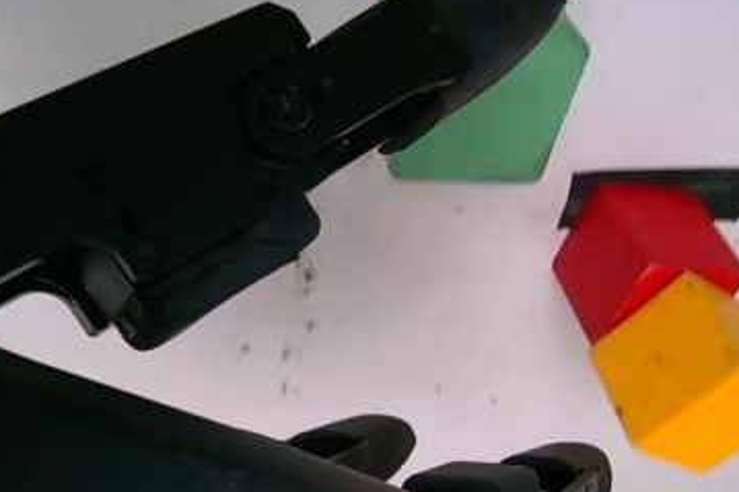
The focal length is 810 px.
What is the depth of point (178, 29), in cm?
24.7
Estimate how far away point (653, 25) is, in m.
0.272
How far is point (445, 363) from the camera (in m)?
0.393
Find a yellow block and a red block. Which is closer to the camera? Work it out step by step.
Yellow block: at (694, 373), depth ≈ 26.8 cm
Red block: at (637, 237), depth ≈ 29.5 cm
Compare the depths: 26.8 < 29.5
Closer to the camera: yellow block
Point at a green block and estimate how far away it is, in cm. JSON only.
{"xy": [499, 136], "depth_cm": 23.2}
